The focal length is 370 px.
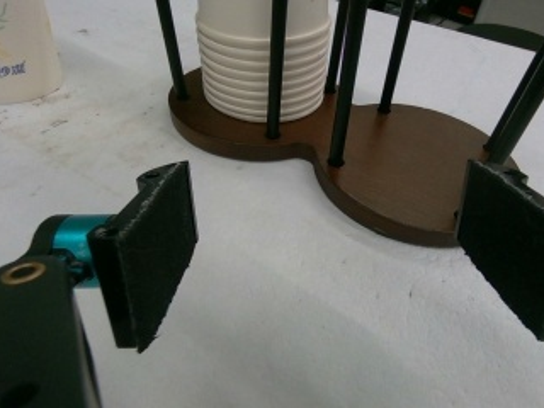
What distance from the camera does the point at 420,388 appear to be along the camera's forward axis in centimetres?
11.5

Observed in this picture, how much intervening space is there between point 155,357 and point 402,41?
0.187m

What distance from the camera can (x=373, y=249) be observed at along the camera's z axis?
0.156 metres

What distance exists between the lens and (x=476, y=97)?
0.262 m

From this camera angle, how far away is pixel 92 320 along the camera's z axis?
0.425ft

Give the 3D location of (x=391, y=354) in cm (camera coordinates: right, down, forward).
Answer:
(4.1, 5.1, 12.3)

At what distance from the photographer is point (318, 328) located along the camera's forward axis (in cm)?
13.0

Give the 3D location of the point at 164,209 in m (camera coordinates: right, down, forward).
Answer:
(-0.025, 0.001, 0.090)

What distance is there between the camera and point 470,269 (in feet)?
0.486

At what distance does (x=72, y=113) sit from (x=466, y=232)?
0.729ft

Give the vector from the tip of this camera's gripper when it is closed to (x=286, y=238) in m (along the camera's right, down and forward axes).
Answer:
(-0.010, 0.009, 0.048)

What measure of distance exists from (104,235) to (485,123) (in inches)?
9.77

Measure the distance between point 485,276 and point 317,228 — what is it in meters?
0.080

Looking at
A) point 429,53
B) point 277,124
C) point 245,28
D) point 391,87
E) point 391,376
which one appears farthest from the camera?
point 429,53

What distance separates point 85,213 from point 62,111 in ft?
0.307

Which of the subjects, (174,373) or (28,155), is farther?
(28,155)

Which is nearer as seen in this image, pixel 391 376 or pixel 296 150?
pixel 391 376

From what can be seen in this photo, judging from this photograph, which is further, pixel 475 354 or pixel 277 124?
pixel 277 124

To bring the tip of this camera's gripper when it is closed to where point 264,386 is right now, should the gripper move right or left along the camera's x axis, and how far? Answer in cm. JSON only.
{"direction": "left", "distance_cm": 1.9}

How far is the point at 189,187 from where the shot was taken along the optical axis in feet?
0.358

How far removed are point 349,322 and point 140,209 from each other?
8.7 cm

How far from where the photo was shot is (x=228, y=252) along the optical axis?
0.504 feet

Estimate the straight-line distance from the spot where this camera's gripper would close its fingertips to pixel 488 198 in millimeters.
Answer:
45

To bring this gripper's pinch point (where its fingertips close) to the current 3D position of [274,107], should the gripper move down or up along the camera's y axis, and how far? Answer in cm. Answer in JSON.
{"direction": "up", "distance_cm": 5.4}

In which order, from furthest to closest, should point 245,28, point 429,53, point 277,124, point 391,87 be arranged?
point 429,53, point 391,87, point 277,124, point 245,28

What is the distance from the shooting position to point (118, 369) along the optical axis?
119 millimetres

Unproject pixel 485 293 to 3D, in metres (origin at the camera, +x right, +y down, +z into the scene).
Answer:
(0.085, 0.035, 0.141)
